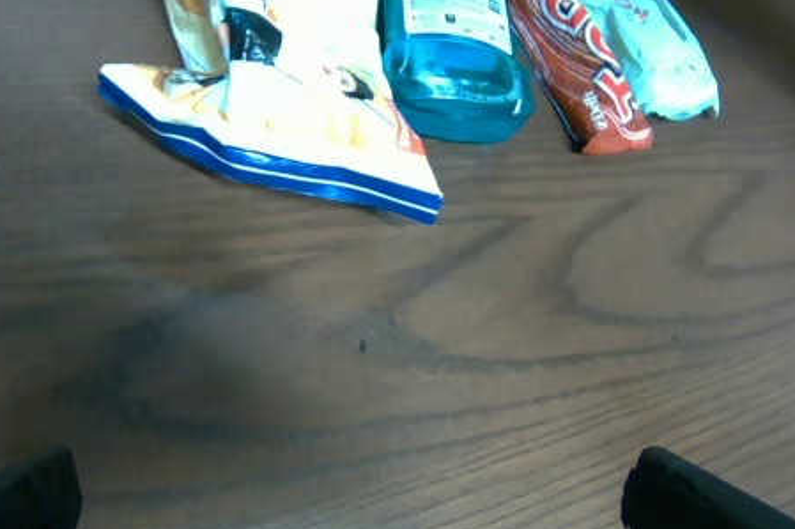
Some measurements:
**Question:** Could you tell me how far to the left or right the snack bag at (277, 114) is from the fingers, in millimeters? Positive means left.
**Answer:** +25

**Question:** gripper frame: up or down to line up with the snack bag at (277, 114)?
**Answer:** up

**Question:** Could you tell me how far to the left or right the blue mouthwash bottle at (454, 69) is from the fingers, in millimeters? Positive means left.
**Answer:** -50

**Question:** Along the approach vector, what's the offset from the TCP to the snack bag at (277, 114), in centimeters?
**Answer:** 13.4

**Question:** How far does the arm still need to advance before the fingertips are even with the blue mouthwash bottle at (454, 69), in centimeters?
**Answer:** 21.6

